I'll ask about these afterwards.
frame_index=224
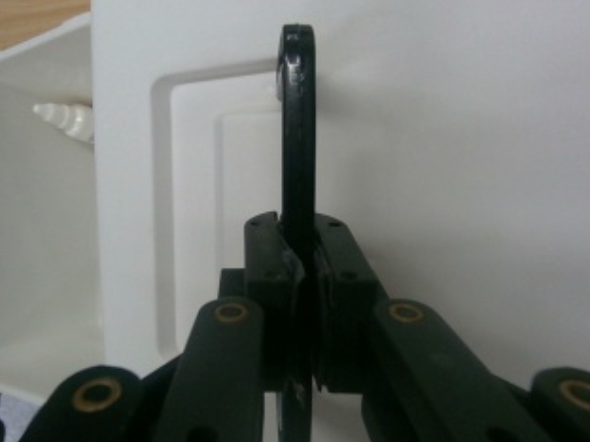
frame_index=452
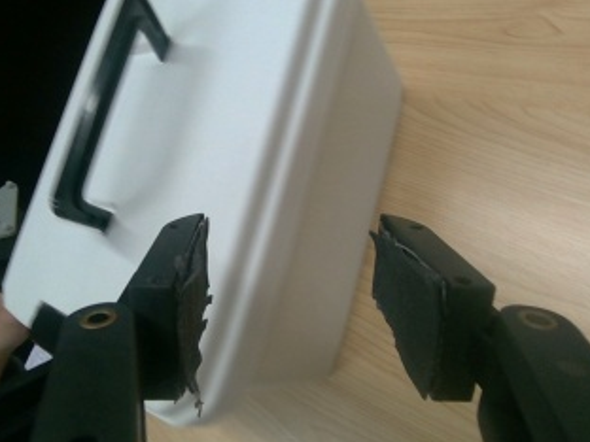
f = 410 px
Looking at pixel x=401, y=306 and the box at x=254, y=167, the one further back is the box at x=254, y=167.
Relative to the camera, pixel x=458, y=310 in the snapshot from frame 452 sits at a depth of 0.074 metres.
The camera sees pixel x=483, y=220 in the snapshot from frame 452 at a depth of 0.252 metres.
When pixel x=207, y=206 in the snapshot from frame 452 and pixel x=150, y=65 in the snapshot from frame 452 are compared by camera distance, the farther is pixel x=150, y=65 in the snapshot from frame 452.
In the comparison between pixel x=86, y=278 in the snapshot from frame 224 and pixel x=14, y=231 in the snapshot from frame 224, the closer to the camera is pixel x=14, y=231 in the snapshot from frame 224.
